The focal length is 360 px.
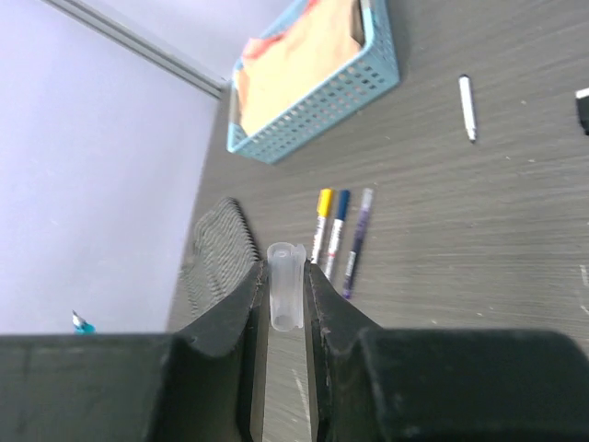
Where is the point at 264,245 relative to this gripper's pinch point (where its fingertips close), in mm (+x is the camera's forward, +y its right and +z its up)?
(449, -39, -15)

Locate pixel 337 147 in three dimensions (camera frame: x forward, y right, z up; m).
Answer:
(0.531, 0.070, 0.114)

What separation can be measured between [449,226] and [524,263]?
0.078 m

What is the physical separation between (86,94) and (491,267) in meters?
0.813

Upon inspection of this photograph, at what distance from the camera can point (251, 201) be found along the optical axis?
666 mm

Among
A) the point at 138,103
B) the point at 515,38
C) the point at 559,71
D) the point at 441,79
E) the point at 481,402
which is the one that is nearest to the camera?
the point at 481,402

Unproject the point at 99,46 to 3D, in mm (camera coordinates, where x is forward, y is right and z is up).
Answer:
(778, -413, 389)

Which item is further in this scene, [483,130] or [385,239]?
[385,239]

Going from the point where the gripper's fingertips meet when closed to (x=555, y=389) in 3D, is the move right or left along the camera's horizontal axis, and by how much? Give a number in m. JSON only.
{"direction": "right", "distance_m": 0.025}

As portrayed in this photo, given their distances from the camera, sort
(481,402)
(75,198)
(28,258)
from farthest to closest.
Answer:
(75,198) > (28,258) > (481,402)

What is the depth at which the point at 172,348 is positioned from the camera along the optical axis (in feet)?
0.125

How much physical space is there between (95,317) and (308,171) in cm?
54.7

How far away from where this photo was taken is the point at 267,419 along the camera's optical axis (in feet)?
1.594

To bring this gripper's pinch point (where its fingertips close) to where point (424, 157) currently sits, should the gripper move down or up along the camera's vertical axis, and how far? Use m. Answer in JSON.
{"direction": "up", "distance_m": 0.096}

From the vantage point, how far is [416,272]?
1.264 feet

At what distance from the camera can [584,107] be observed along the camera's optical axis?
0.301 meters

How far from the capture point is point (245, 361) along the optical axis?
6.6 centimetres

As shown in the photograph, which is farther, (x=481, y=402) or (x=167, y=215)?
(x=167, y=215)

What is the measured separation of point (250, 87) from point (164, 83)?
0.342 meters

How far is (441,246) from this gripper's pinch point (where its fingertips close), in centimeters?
27.4

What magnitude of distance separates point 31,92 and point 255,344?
32.94 inches

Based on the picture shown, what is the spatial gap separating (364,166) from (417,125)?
8.2 centimetres

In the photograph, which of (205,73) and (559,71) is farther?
(205,73)

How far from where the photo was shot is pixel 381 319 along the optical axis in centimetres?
40.0

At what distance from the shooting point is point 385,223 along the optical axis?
1.418ft

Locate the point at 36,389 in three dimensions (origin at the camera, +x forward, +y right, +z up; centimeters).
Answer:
(3.1, -2.2, -1.4)

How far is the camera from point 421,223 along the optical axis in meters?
0.397
